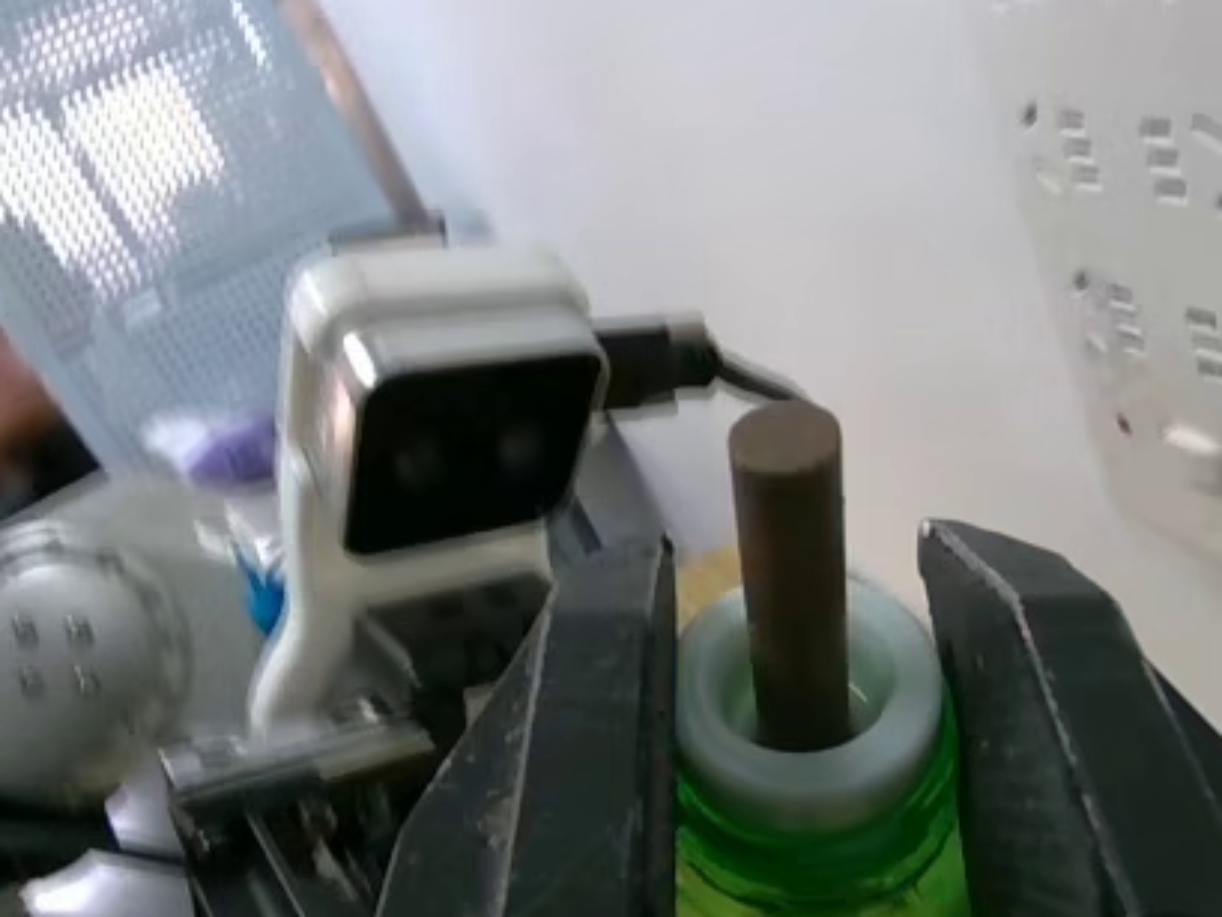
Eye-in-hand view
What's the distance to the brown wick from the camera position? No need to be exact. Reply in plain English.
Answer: I'd say 0.08 meters.
